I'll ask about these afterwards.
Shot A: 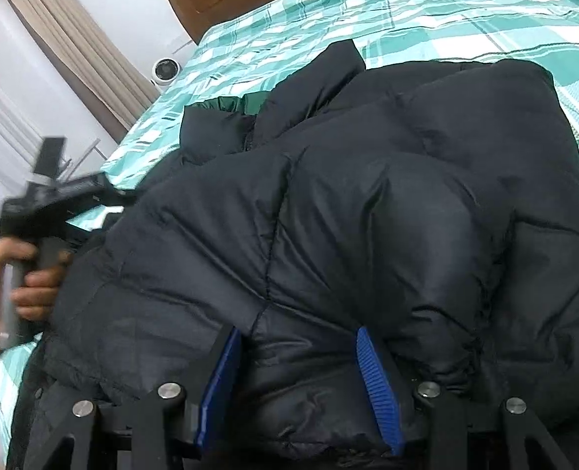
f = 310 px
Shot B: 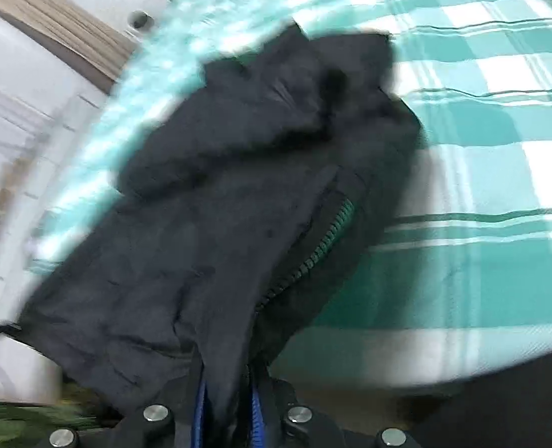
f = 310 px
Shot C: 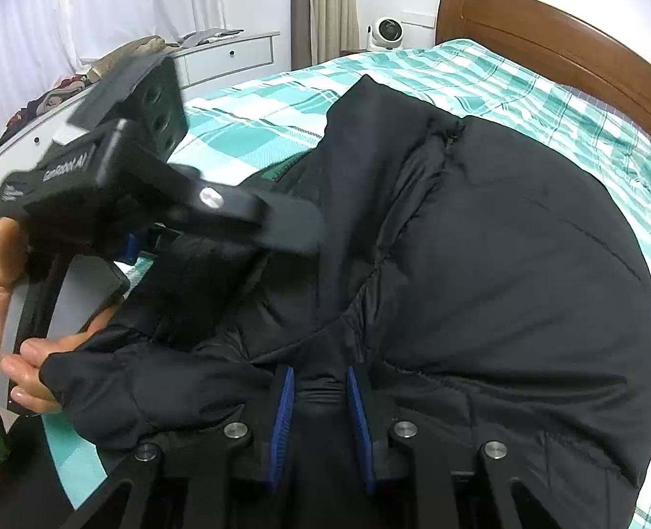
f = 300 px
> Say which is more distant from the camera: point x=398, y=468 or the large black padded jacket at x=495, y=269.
the large black padded jacket at x=495, y=269
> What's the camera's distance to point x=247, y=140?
381 millimeters
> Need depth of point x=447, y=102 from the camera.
551 millimeters
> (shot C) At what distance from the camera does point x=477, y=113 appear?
527 millimeters
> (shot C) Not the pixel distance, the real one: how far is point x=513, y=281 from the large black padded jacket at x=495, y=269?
12 millimeters
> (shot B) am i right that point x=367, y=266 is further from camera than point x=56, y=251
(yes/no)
no
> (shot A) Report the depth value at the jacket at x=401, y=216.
99 millimeters
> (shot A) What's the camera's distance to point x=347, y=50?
265 millimeters
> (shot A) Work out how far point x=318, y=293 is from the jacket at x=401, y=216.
41 millimeters
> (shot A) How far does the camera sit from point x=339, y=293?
109 millimeters
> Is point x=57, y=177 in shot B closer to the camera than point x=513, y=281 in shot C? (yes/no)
no
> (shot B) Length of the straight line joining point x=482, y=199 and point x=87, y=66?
2662 millimeters
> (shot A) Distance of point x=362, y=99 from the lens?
209 millimeters
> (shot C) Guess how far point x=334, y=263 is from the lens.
132 millimeters
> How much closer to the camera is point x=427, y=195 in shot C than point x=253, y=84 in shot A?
359 millimeters
